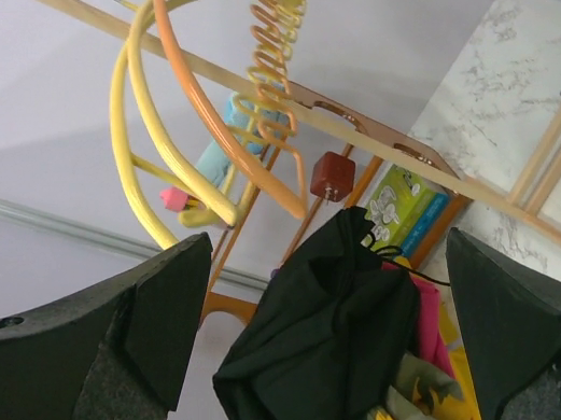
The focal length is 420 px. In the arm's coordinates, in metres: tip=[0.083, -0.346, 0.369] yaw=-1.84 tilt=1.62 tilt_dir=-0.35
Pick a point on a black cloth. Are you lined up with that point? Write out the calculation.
Black cloth: pixel (317, 358)
Where the gripper would land if lowered straight down: right of the picture
Offset right in the picture ≈ -0.266 m
Offset up in the picture ≈ 0.083 m
Picture right, in the arm's axes = (cos(yaw), sin(yaw)) = (cos(-1.84), sin(-1.84)) = (-0.266, -0.964)
Picture up, in the arm's axes = (-sin(yaw), cos(yaw)) = (0.964, -0.266)
Move = offset right × picture right + offset up × picture up = -0.266 × (-0.266, -0.964) + 0.083 × (0.964, -0.266) = (0.151, 0.234) m
Target = tip + move = (0.083, -0.346) + (0.151, 0.234) = (0.234, -0.112) m
Length of the move = √(0.151² + 0.234²) = 0.278 m
Lined up (within 0.02 m)? 0.278 ≥ 0.02, so no
